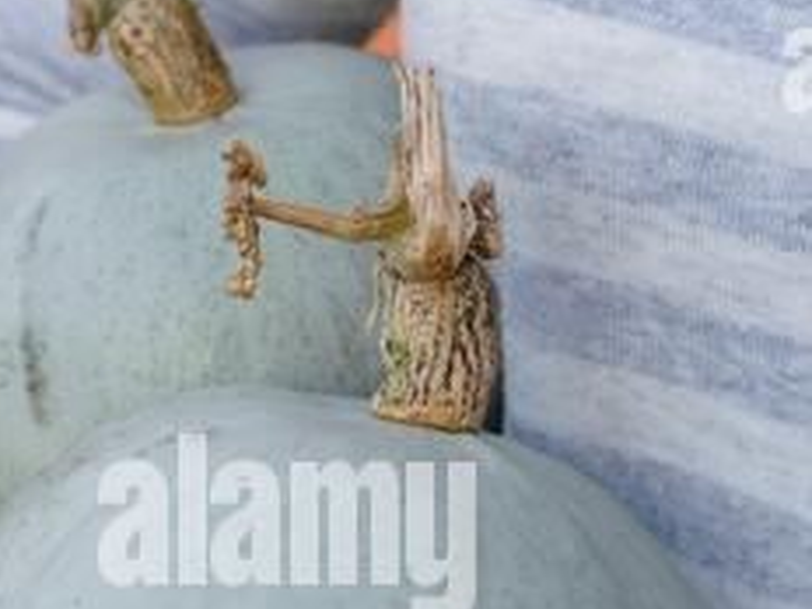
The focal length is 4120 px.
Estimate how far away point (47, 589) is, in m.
1.008
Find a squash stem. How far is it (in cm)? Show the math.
Pixel: (407, 264)
Endpoints: (239, 141), (484, 418)
Apparent size = √((484 - 239)² + (418 - 141)²) = 370 px
Actual size ≈ 9.2 cm
Distance from the camera = focal length × actual size / apparent size = 4120 × 9.2 / 370 = 102.4 cm
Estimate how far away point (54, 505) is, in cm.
102.1
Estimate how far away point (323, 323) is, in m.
1.088
